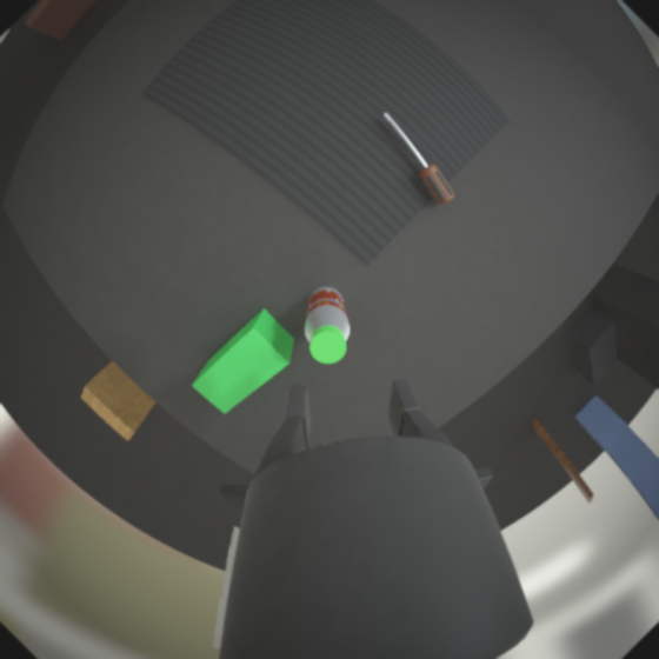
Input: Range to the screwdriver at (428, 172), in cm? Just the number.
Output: 25.4
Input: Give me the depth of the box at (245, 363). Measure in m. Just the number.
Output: 0.297
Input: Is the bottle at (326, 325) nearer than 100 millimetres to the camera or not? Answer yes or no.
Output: no
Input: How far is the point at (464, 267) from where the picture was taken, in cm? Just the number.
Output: 32.4
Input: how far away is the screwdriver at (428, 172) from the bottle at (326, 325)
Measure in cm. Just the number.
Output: 20.5
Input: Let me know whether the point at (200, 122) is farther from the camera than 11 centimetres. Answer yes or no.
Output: yes
